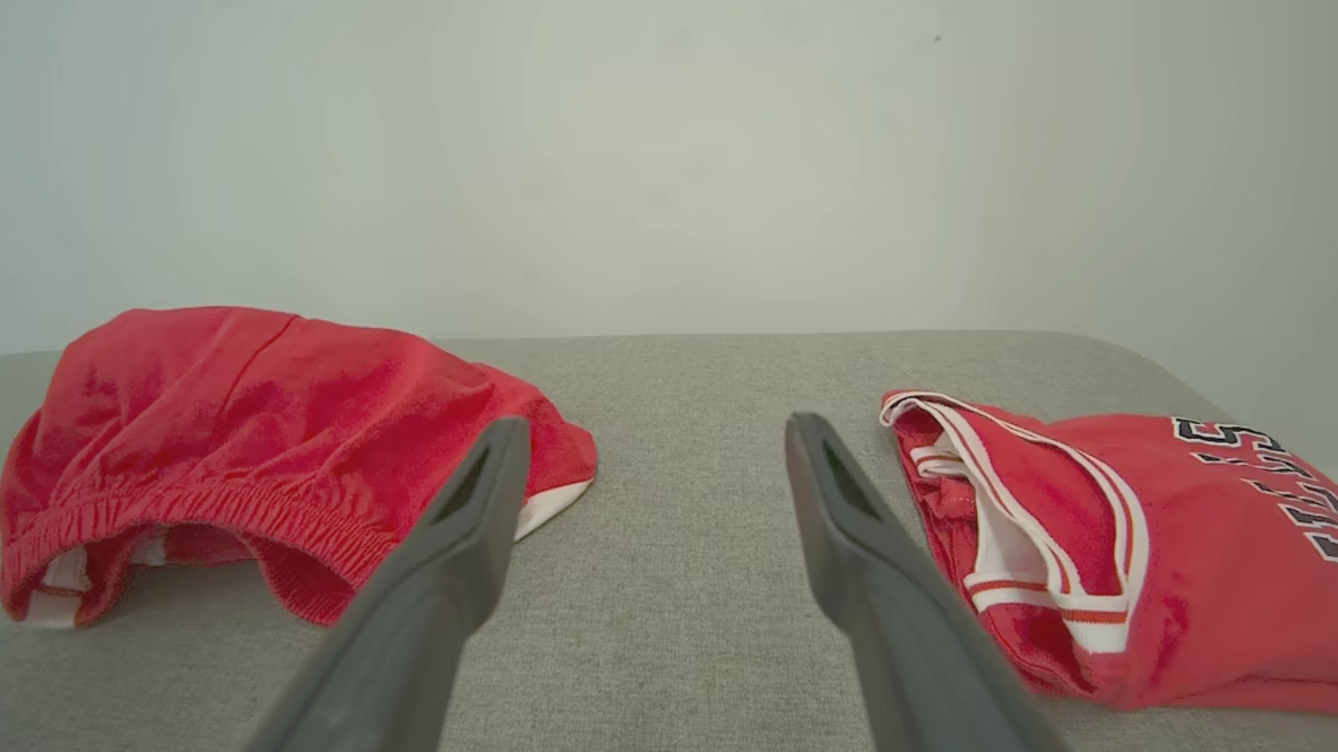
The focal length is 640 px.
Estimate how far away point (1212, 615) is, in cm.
21.1
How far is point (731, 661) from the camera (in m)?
0.229
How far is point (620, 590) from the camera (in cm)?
25.7
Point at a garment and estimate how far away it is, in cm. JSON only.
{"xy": [241, 435], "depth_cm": 23.7}
